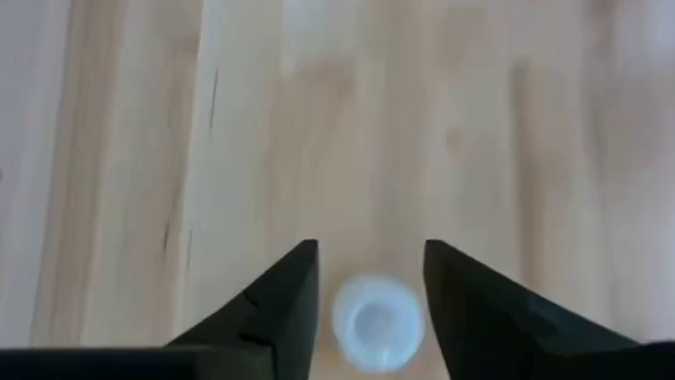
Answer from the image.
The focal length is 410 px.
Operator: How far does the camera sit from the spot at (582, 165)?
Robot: approximately 22.2 cm
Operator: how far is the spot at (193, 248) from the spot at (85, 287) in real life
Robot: approximately 5.6 cm
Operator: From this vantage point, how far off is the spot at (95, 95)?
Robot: approximately 22.7 cm
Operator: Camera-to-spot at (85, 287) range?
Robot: approximately 20.6 cm
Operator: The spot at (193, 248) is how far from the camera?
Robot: approximately 21.1 cm
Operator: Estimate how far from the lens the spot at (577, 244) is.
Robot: approximately 21.3 cm
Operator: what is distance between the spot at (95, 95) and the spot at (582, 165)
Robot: approximately 26.8 cm
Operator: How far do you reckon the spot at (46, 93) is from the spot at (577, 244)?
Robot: approximately 29.6 cm
